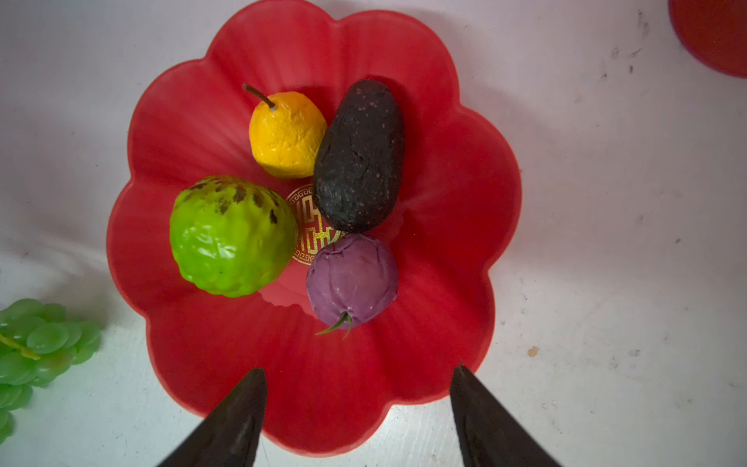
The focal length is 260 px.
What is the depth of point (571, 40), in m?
0.185
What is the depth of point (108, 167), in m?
0.234
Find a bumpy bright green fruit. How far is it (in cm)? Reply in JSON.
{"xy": [234, 227], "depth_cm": 14.0}
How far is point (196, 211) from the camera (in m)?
0.140
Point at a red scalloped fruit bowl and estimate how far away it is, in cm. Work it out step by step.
Position in the image: (281, 47)
Edges: (127, 185), (491, 264)
Apparent size = √((491 − 127)² + (264 − 185)²) = 372 px
Actual size ≈ 23.3 cm
Distance from the camera = focal length × actual size ÷ apparent size = 260 × 23.3 ÷ 372 = 16.3 cm
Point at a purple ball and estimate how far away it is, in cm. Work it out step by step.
Position in the image: (354, 274)
Edges: (311, 303), (393, 258)
Apparent size = √((393 − 311)² + (303 − 258)²) = 94 px
Actual size ≈ 5.5 cm
Distance from the camera = focal length × actual size ÷ apparent size = 260 × 5.5 ÷ 94 = 15.2 cm
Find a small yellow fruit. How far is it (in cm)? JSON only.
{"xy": [289, 123], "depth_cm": 15.2}
